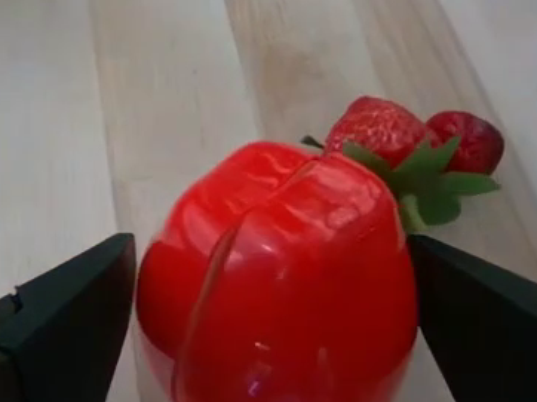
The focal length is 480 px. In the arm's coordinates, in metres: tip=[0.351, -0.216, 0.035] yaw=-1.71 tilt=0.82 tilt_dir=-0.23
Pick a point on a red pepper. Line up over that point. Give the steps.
Red pepper: at (278, 288)
Going straight down, the gripper lands at: (272, 254)
Offset right in the picture ~ -0.004 m
Offset up in the picture ~ -0.014 m
Picture right, in the arm's axes = (cos(yaw), sin(yaw)) = (cos(-1.71), sin(-1.71)) = (-0.139, -0.990)
Picture up, in the arm's axes = (-sin(yaw), cos(yaw)) = (0.990, -0.139)
Move = offset right * picture right + offset up * picture up = -0.004 * (-0.139, -0.990) + (-0.014) * (0.990, -0.139) = (-0.013, 0.006) m
Goal = tip + move = (0.351, -0.216) + (-0.013, 0.006) = (0.338, -0.210) m
Distance to move = sqrt((-0.013)**2 + 0.006**2) = 0.014 m
Lined up before the move (within 0.02 m)? 0.014 < 0.02, so yes
